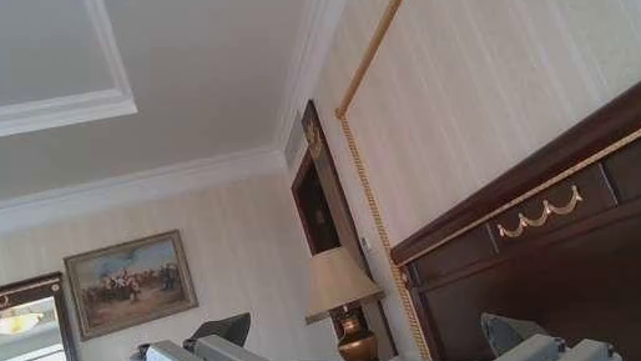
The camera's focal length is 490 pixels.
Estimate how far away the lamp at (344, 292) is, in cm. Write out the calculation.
Physical size ≈ 53.6 cm
Opposite edges: (340, 354), (348, 251)
Size in the image = √((348 − 340)² + (354 − 251)²) = 103 px
Depth = focal length × physical size ÷ size in the image = 490 × 53.6 ÷ 103 = 255.0 cm
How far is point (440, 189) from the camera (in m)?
1.82
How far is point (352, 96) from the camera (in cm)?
240.5
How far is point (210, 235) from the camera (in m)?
3.82
